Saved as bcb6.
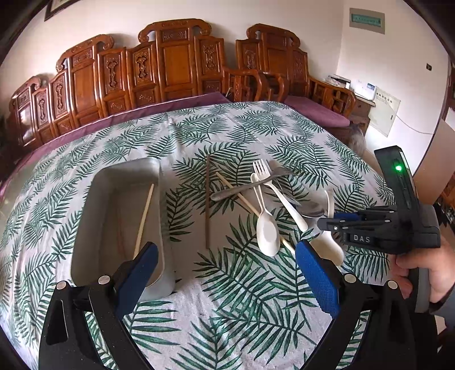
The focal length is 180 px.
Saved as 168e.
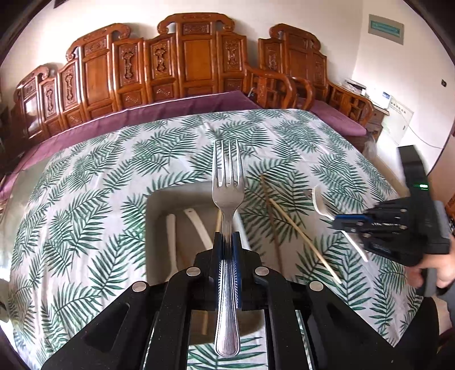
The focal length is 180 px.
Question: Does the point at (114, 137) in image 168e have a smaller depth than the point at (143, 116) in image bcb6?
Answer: yes

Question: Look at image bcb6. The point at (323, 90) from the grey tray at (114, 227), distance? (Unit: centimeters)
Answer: 161.5

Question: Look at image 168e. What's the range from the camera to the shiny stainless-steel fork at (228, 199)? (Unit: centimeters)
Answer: 14.6

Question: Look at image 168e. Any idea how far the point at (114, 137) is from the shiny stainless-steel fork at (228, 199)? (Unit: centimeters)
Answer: 50.8

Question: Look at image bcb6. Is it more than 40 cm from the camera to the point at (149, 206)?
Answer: no

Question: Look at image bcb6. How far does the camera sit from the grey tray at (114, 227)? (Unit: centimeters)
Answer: 22.6

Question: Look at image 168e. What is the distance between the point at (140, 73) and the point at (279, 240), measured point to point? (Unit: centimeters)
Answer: 120.9

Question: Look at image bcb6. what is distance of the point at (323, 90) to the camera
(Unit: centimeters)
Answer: 111.6

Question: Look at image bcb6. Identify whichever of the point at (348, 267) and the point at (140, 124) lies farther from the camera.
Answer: point at (140, 124)

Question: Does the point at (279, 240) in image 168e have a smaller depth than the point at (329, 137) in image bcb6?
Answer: yes

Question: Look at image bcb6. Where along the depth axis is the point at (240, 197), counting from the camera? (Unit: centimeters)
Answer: 27.8

